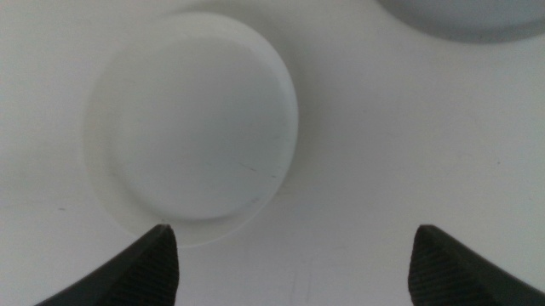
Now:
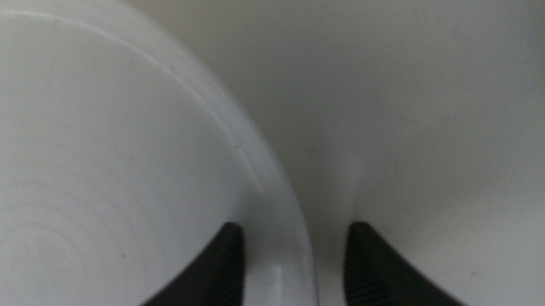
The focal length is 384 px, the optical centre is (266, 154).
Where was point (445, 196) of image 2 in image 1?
[352, 92]
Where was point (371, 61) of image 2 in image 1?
[319, 47]
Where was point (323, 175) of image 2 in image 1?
[305, 89]
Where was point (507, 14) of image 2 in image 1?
[364, 26]
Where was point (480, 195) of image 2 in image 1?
[365, 89]
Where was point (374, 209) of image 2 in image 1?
[325, 100]
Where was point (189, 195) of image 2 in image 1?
[253, 102]
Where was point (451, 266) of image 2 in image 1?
[359, 120]
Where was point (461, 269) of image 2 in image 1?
[363, 121]
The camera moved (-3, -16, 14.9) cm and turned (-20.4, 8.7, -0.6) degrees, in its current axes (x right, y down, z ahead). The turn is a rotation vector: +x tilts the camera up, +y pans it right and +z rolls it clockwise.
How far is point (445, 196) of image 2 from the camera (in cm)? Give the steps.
Match in image 1: (352, 92)
Lens distortion: small
Corrected for the turn = (352, 92) rotated by (20.4, -8.7, 0.6) degrees = (300, -60)
Parallax in y = -60 − 196 = -256 px
Pixels from centre = -60 − 154 = -214 px
Depth = (focal length × move down − pixels from centre × move ahead) ÷ parallax = (384 × (-16) − (-214) × 14.9) ÷ (-256) = (-6144 − (-3188.6)) ÷ (-256) = -2955.4 ÷ (-256) = 11.5 cm
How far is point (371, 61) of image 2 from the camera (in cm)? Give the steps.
Match in image 1: (319, 47)
Lens distortion: small
Corrected for the turn = (319, 47) rotated by (20.4, -8.7, 0.6) degrees = (266, -122)
Parallax in y = -122 − 61 = -183 px
Pixels from centre = -122 − 154 = -276 px
Depth = (focal length × move down − pixels from centre × move ahead) ÷ parallax = (384 × (-16) − (-276) × 14.9) ÷ (-183) = (-6144 − (-4112.4)) ÷ (-183) = -2031.6 ÷ (-183) = 11.1 cm
